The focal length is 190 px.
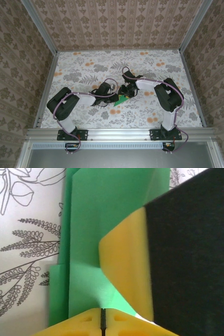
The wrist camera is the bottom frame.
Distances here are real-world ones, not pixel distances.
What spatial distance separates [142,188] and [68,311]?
8.1 centimetres

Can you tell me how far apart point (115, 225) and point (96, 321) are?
4.9 centimetres

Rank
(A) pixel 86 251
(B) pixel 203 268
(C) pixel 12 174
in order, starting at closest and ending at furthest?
(B) pixel 203 268 → (C) pixel 12 174 → (A) pixel 86 251

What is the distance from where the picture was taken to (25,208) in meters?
0.077

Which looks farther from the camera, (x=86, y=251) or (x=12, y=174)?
(x=86, y=251)

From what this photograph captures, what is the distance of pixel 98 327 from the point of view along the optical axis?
0.071 meters

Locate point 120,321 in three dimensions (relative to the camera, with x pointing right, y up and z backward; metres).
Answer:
(0.003, -0.027, -0.076)

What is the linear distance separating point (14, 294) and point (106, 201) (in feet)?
0.200

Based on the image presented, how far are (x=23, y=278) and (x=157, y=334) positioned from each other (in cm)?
5.6

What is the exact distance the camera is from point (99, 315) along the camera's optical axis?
0.265 feet

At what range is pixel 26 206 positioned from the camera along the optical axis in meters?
0.077

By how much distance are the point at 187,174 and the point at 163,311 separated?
0.155m

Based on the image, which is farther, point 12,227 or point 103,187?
point 103,187

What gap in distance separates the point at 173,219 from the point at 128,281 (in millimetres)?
26

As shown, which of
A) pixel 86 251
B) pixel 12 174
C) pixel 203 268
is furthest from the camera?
pixel 86 251

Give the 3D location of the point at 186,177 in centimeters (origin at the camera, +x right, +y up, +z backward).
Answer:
(6.6, 6.7, -17.5)

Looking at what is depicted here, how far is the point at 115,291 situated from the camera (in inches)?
4.18

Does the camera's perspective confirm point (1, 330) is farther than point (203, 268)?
Yes

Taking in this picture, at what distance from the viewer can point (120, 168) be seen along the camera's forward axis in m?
0.104

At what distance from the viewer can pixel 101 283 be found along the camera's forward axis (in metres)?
0.100

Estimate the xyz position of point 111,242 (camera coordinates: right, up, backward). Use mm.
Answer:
(0, 4, -79)

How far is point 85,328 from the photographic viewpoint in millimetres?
71

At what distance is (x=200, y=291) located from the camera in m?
0.052
